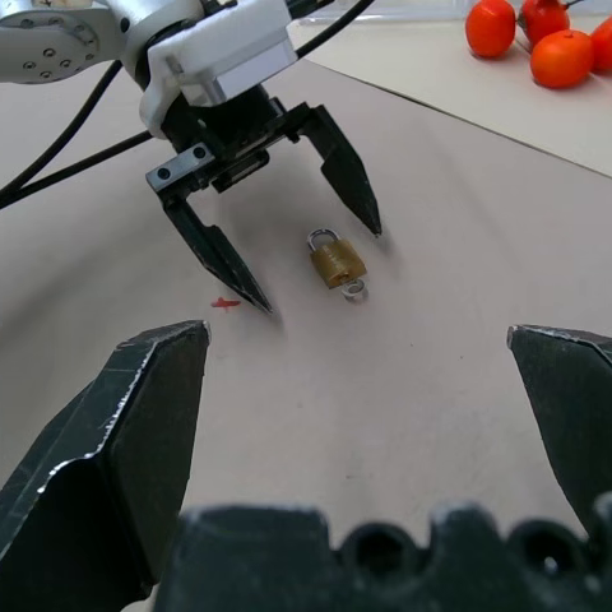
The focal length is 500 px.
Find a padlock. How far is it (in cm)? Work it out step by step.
Pixel: (335, 264)
Edges: (321, 275), (356, 252)
Apparent span = √((356 − 321)² + (275 − 252)²) = 42 px
Physical span ≈ 2.3 cm
Depth = focal length × physical span / apparent span = 500 × 2.3 / 42 = 27.4 cm
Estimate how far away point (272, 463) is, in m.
0.21
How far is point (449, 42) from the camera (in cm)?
42.4
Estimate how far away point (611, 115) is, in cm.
34.1
